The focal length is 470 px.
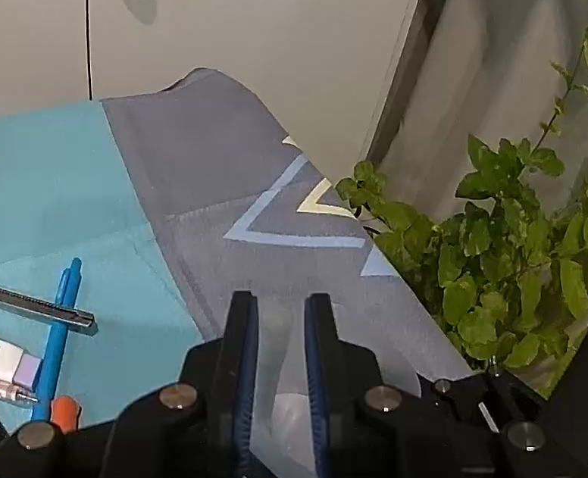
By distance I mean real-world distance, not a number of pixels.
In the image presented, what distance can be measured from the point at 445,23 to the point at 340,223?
596 mm

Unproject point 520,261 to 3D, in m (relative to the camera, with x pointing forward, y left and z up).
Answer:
(0.566, -0.299, -0.036)

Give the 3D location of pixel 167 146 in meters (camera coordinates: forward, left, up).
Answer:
(0.394, 0.112, 0.080)

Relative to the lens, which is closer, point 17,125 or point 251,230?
point 251,230

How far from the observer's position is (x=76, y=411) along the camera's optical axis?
0.729ft

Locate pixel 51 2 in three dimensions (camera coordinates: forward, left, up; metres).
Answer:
(0.464, 0.302, 0.286)

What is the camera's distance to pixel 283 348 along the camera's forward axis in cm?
14.0

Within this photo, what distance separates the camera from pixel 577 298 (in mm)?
515

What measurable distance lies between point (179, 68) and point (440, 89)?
1.649 feet

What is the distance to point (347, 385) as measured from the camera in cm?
8.8

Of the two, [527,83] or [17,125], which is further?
[527,83]

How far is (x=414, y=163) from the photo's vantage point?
3.189ft

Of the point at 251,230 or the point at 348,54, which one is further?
the point at 348,54

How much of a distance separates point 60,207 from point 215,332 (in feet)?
0.511

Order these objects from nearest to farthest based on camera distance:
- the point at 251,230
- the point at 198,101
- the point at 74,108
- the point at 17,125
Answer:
the point at 251,230, the point at 17,125, the point at 74,108, the point at 198,101

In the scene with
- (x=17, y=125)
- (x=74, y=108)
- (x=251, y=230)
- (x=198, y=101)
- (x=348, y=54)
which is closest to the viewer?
(x=251, y=230)

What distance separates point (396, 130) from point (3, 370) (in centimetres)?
88.6

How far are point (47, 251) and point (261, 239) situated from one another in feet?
0.513

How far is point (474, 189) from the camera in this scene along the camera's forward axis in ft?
1.719

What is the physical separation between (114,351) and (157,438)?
21.1 cm

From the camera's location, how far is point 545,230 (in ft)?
1.886

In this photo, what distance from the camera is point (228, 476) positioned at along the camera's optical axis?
71mm

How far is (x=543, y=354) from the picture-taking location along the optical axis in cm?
57.7
